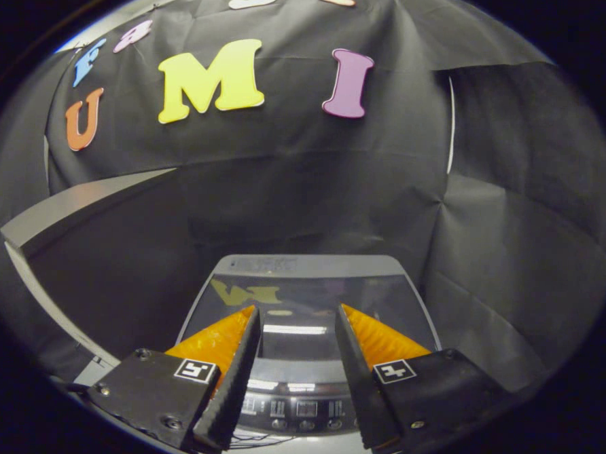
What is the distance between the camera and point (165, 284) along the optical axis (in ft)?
1.026

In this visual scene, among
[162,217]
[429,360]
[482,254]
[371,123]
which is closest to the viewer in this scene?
[429,360]

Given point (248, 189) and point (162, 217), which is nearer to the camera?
point (162, 217)

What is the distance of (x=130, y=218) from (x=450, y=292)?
82.8 centimetres

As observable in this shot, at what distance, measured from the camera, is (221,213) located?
73.3 centimetres

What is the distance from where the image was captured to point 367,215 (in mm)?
776

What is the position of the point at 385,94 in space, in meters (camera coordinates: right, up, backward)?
(0.274, 0.500, -0.554)

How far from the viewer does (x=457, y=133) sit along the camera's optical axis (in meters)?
0.491

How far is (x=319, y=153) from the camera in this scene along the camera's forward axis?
26.27 inches

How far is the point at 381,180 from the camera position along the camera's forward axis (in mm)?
693

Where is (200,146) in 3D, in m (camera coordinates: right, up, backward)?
(-0.330, 0.296, -0.601)

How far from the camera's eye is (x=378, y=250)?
2.651 feet

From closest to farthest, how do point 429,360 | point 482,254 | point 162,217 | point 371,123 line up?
point 429,360 → point 162,217 → point 482,254 → point 371,123

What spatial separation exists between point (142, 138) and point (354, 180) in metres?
0.778

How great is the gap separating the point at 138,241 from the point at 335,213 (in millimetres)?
642

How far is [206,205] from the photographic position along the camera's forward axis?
2.335 ft

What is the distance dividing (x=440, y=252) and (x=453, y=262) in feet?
0.218

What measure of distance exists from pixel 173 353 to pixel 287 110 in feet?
2.296

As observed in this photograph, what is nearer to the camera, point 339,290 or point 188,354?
point 188,354

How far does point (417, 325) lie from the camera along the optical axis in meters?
0.261

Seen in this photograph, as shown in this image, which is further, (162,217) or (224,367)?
(162,217)

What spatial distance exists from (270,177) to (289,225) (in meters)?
0.212

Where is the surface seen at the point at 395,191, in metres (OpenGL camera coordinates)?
(0.312, 0.135, -0.681)
